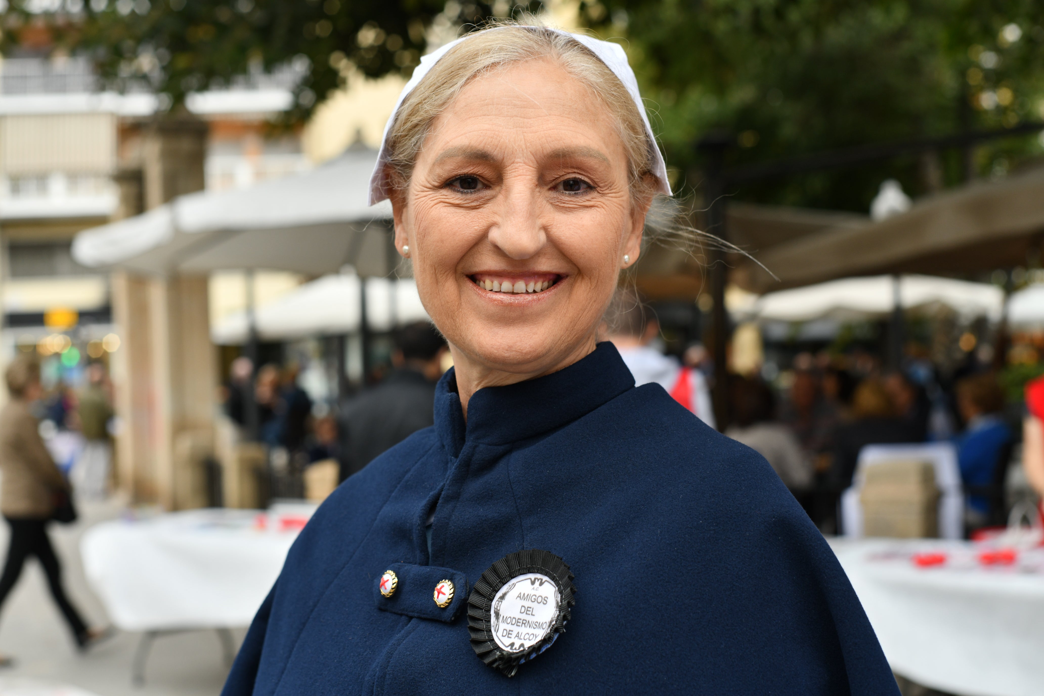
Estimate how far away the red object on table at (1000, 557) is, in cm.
373.0
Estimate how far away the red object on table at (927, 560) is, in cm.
380.7
